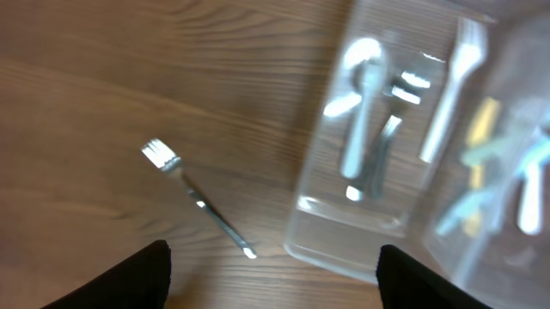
Query: For the metal fork at pixel 468,57, what's the left/right correction for the gripper? No need to be exact.
Result: 231 mm right.
Query: If we only count the gripper's forward direction, how far is the metal fork at pixel 468,57 from the fingertips? No need to be exact.
Result: 278 mm.
Query: wrist camera vertical offset from the tool axis to the metal fork at pixel 468,57
No need to be exact.
Result: 32 mm up.
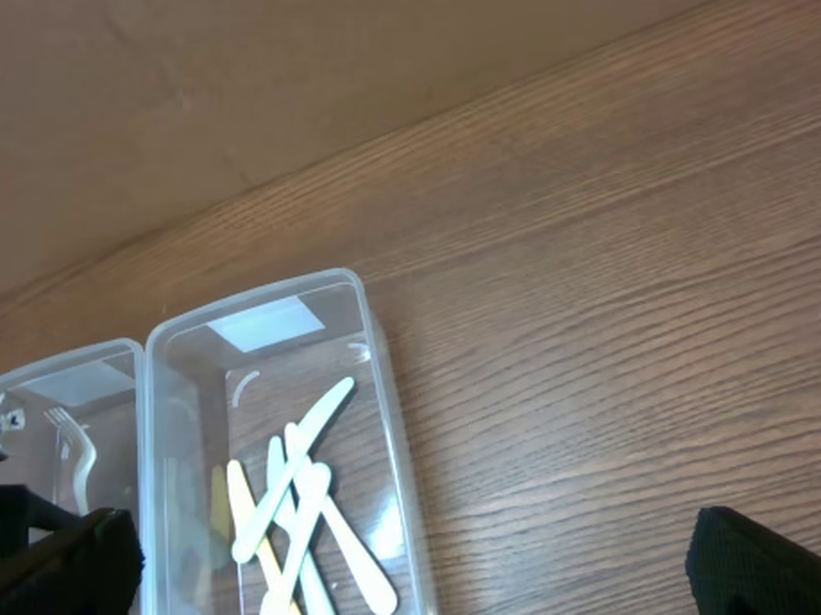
Query: For the translucent white plastic utensil at pixel 322,614, what's the left/right correction for the gripper? No need to be exact.
Result: 65 mm left.
Query: If we only count the gripper's forward direction, how far is the translucent white plastic utensil at pixel 322,614 from the fingertips? No need to be exact.
Result: 234 mm.
Query: wrist camera vertical offset from the tool axis to the translucent white plastic utensil at pixel 322,614
No need to be exact.
Result: 315 mm down.
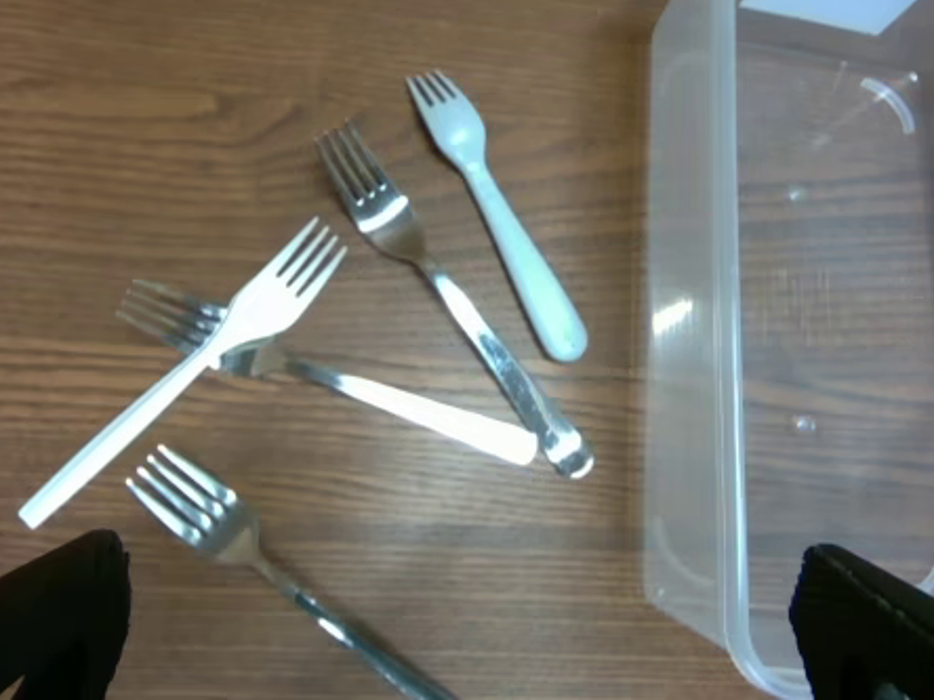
Query: For the white plastic fork at pixel 447,110, what's the left/right correction for the gripper? No need to be exact.
Result: 9 mm left.
Query: If we only count the gripper's forward direction, how far is the white plastic fork at pixel 447,110 from the fingertips? No need to be exact.
Result: 269 mm.
Query: wrist camera vertical offset from the tool axis to the white plastic fork at pixel 447,110
No need to be exact.
Result: 20 mm up.
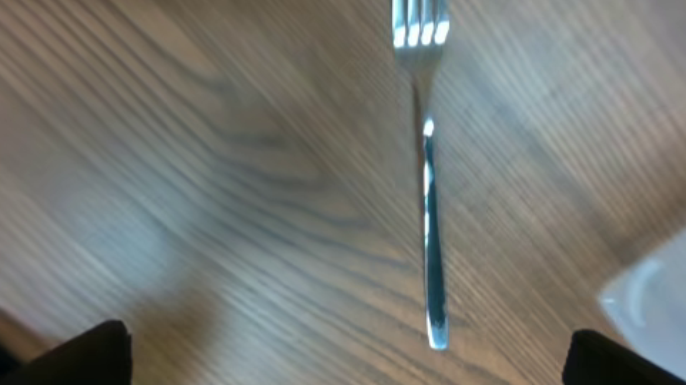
Query: For the metal fork, what's the left/right correction for the gripper? No need to be exact.
Result: 33 mm right.
Query: If we only count the gripper's forward direction, how far is the metal fork from the fingertips? No need to be exact.
Result: 155 mm.
Query: wrist camera vertical offset from the tool axis to the metal fork
No need to be exact.
Result: 45 mm up.
